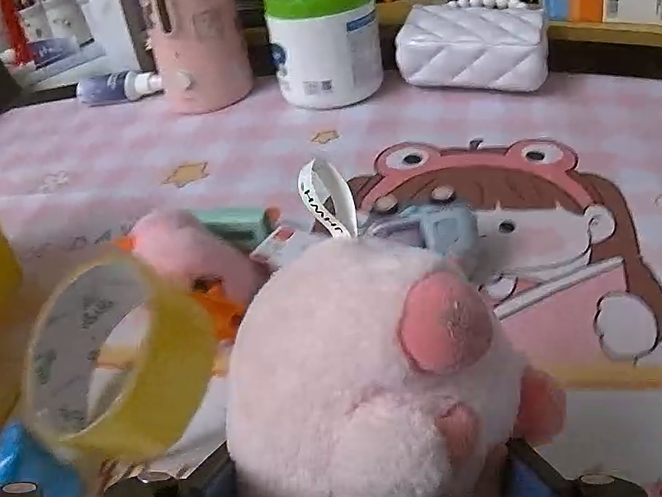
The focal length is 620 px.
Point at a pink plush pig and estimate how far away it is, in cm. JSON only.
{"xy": [370, 399], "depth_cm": 11.2}
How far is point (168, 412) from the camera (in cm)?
25.1
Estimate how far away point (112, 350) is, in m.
0.327
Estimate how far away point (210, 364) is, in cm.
26.6
